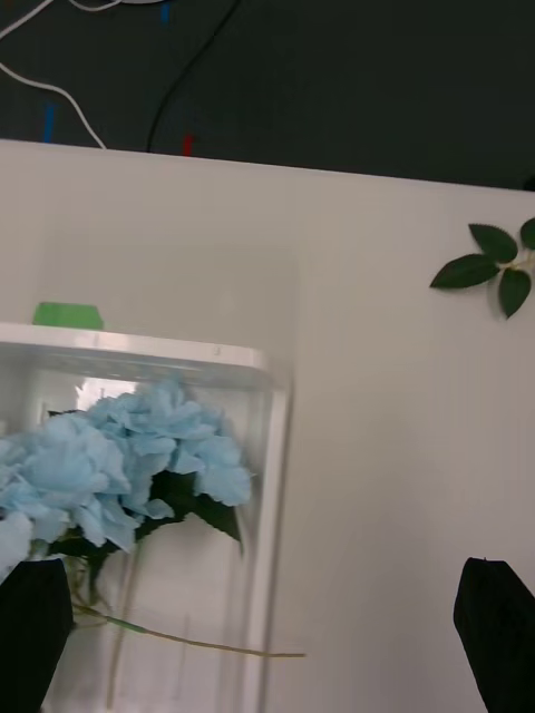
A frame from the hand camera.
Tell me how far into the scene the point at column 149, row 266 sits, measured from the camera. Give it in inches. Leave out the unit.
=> 17.8
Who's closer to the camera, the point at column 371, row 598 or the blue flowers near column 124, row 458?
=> blue flowers near column 124, row 458
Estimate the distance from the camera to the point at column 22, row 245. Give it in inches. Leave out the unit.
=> 17.4
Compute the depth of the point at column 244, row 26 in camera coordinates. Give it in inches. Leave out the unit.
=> 52.3
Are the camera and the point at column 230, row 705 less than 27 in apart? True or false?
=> true
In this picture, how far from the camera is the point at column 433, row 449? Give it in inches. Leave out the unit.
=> 17.8
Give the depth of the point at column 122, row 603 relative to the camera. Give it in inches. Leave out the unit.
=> 15.7
